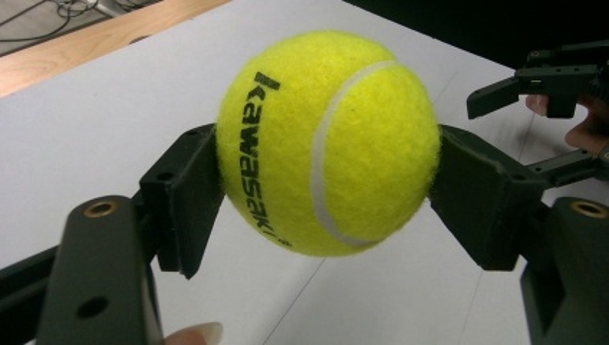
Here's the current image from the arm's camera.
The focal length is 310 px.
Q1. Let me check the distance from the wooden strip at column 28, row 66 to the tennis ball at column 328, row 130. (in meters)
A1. 0.412 metres

